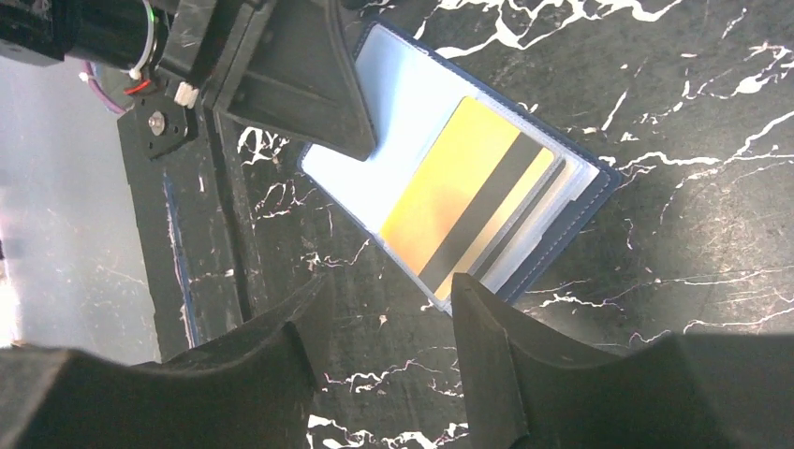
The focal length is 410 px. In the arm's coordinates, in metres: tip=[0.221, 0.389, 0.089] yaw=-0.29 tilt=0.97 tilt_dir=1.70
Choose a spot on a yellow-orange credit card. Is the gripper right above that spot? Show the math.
Yellow-orange credit card: pixel (450, 200)
Spot straight below the gripper: (463, 262)
Error right in the picture ≈ 0.000 m
Error up in the picture ≈ 0.032 m
Picture right, in the arm's axes = (cos(yaw), sin(yaw)) = (cos(-0.29), sin(-0.29)) = (0.958, -0.286)
Picture up, in the arm's axes = (-sin(yaw), cos(yaw)) = (0.286, 0.958)
Move = error right × picture right + error up × picture up = 0.000 × (0.958, -0.286) + 0.032 × (0.286, 0.958) = (0.009, 0.031) m
Target = tip + move = (0.221, 0.389) + (0.009, 0.031) = (0.230, 0.420) m
Length of the move = √(0.009² + 0.031²) = 0.032 m
Lined up (within 0.02 m)? 0.032 ≥ 0.02, so no
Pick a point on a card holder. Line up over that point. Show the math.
Card holder: pixel (403, 89)
Spot straight below the gripper: (463, 262)
Error right in the picture ≈ -0.029 m
Error up in the picture ≈ 0.093 m
Picture right, in the arm's axes = (cos(yaw), sin(yaw)) = (cos(-0.29), sin(-0.29)) = (0.958, -0.286)
Picture up, in the arm's axes = (-sin(yaw), cos(yaw)) = (0.286, 0.958)
Move = error right × picture right + error up × picture up = -0.029 × (0.958, -0.286) + 0.093 × (0.286, 0.958) = (-0.001, 0.097) m
Target = tip + move = (0.221, 0.389) + (-0.001, 0.097) = (0.220, 0.486) m
Length of the move = √((-0.001)² + 0.097²) = 0.097 m
Lined up before the move (within 0.02 m)? 0.097 ≥ 0.02, so no
